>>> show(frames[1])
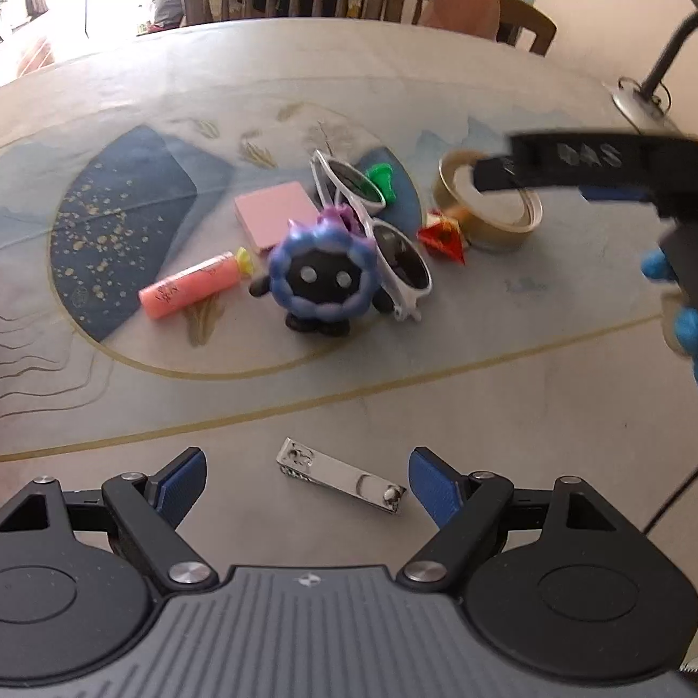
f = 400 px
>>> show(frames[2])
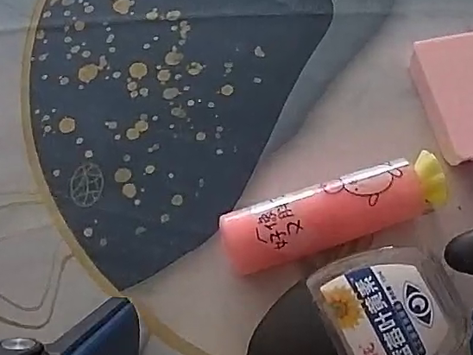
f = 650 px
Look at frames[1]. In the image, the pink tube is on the left.
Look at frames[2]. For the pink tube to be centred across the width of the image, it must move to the left.
